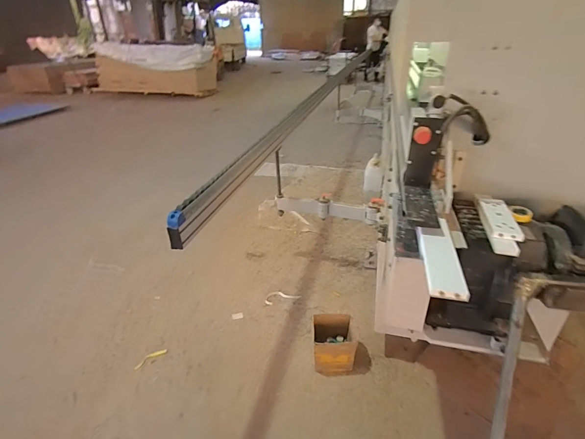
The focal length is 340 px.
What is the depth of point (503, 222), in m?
0.907
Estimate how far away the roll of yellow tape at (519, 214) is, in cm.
94.1
